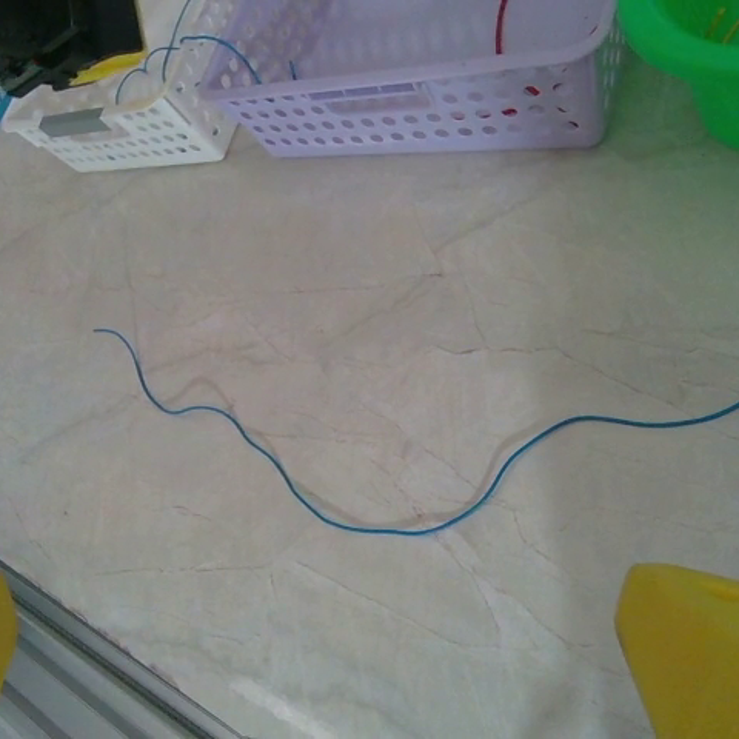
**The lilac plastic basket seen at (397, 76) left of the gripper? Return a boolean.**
False

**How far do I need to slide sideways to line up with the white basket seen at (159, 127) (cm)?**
In the left-right direction, the white basket seen at (159, 127) is displaced from the claw by 11.1 centimetres to the left.

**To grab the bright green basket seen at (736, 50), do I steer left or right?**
With the gripper as reference, the bright green basket seen at (736, 50) sits to the right.

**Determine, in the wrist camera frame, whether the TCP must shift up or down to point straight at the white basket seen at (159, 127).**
In this camera frame, the fingers aim at the white basket seen at (159, 127) once they move up.

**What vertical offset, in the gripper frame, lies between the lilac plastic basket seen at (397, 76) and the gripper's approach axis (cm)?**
On the wrist cam picture, the lilac plastic basket seen at (397, 76) is away from where the fingers aim, vertically, by 7.2 centimetres up.

